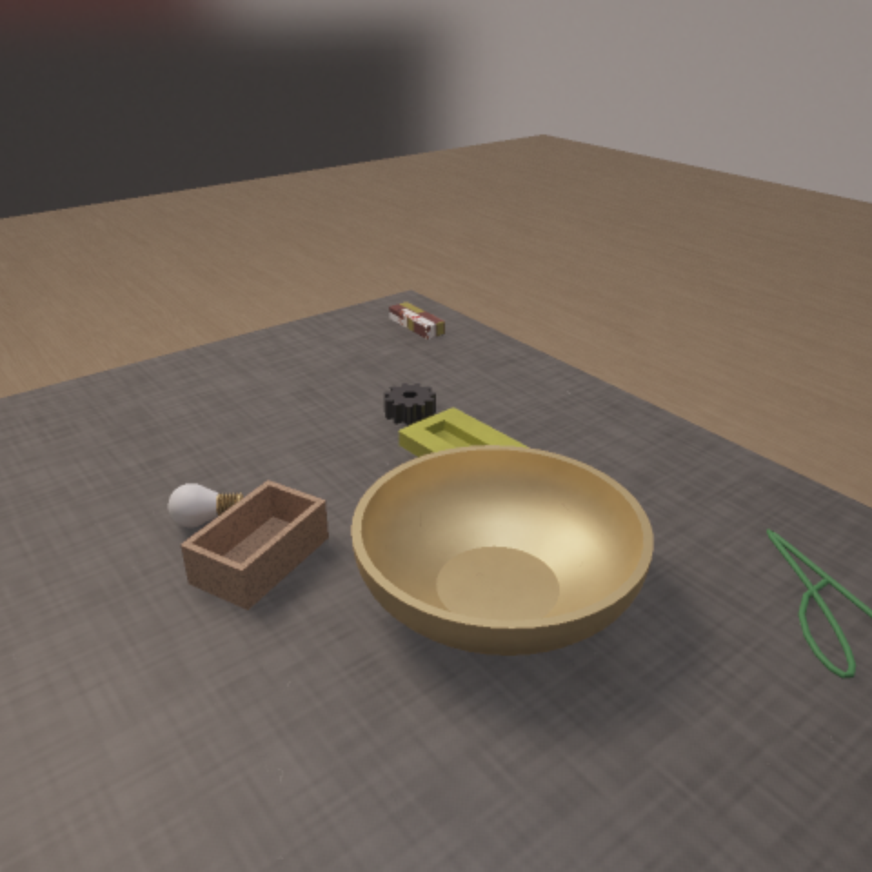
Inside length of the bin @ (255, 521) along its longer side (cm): 6.4 centimetres
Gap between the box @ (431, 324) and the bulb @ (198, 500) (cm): 29.0 centimetres
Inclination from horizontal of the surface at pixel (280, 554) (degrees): 90 degrees
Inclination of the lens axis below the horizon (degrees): 30 degrees
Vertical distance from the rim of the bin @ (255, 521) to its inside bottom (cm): 2.3 centimetres
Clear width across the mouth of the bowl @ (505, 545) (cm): 14.5 centimetres
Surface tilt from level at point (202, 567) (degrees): 90 degrees
